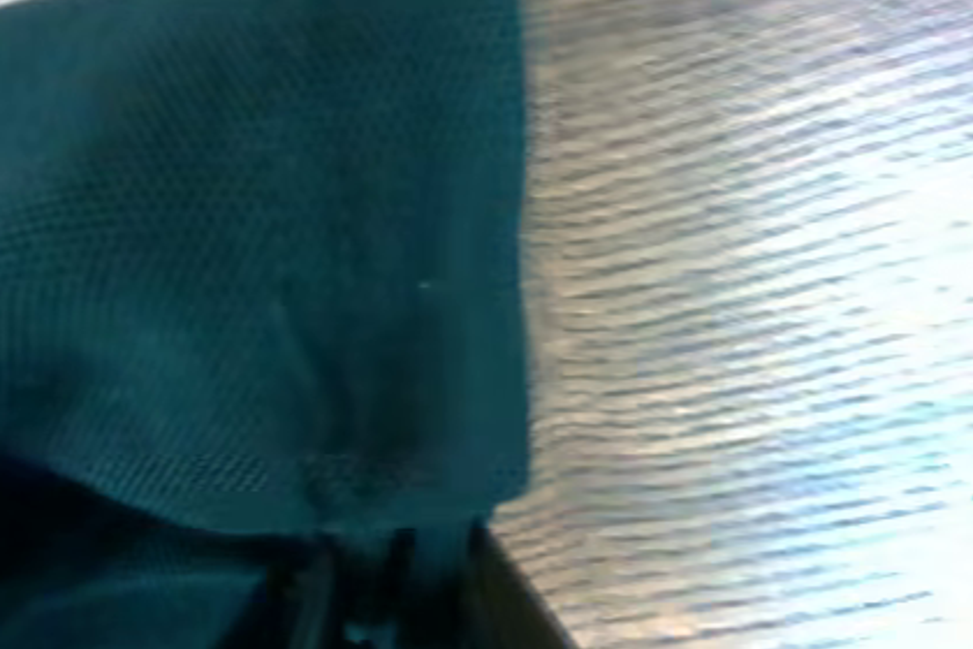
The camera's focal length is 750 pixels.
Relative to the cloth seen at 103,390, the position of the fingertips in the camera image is lower.
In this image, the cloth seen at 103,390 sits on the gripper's left.
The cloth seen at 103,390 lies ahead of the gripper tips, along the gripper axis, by 0.009 m.
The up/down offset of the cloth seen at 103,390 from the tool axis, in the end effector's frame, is 0.018 m up.
